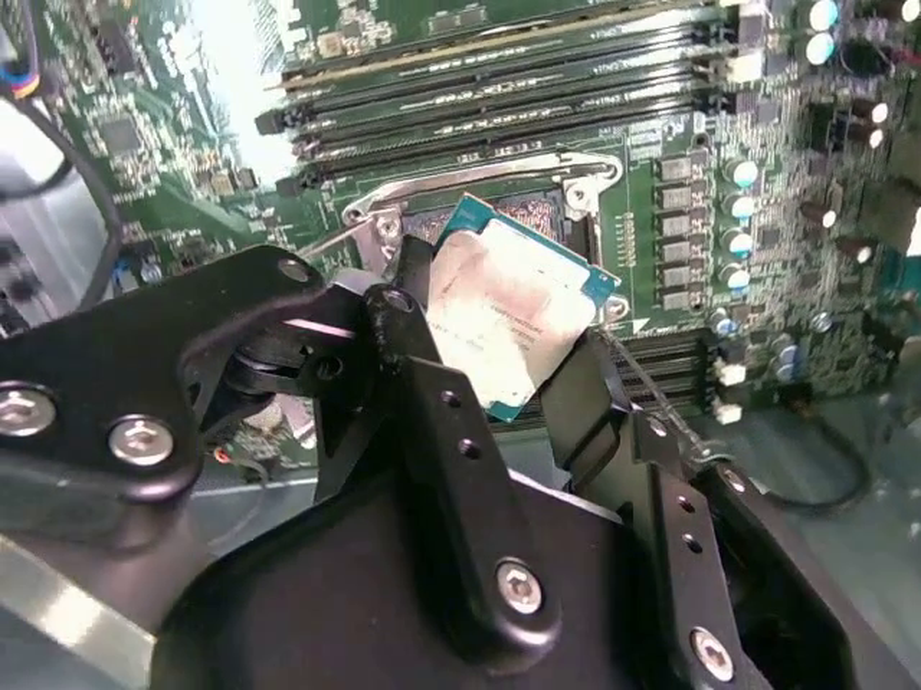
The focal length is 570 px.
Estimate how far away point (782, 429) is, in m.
0.245
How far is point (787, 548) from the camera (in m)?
0.101
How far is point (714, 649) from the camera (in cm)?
7.0
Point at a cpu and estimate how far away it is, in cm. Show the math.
Position in the image: (507, 321)
Edge pixels: (438, 244), (565, 357)
Span in pixels = √((565 - 438)² + (357 - 244)²) = 170 px
True span ≈ 4.5 cm
Depth = focal length × true span / span in pixels = 570 × 4.5 / 170 = 15.1 cm
